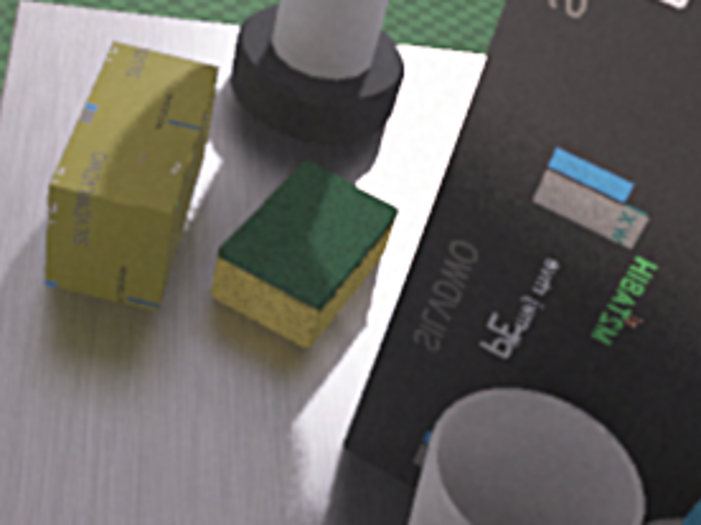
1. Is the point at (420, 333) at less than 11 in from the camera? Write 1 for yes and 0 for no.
0
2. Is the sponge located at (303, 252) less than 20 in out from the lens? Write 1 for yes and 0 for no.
0
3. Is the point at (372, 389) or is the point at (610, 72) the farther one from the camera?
The point at (372, 389), by depth.
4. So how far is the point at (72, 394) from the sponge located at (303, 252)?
It comes to 5.6 in.
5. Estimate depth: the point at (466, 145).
It's about 17.0 in away.
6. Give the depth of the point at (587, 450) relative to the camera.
Maybe 18.5 in.
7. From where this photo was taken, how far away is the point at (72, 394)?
I'd estimate 21.6 in.
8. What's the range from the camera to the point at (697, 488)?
18.6 in, roughly.
